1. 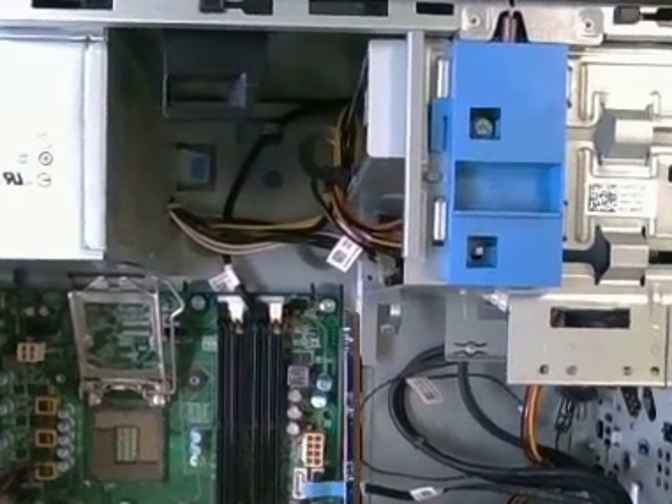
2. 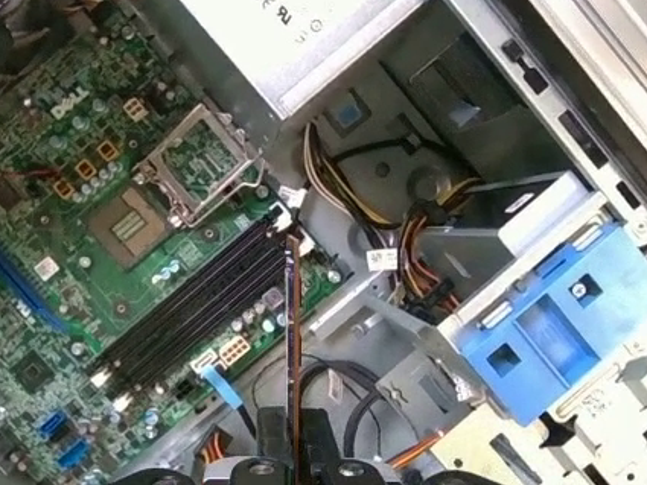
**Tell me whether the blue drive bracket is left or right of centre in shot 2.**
right

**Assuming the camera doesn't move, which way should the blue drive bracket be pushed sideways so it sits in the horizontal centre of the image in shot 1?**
left

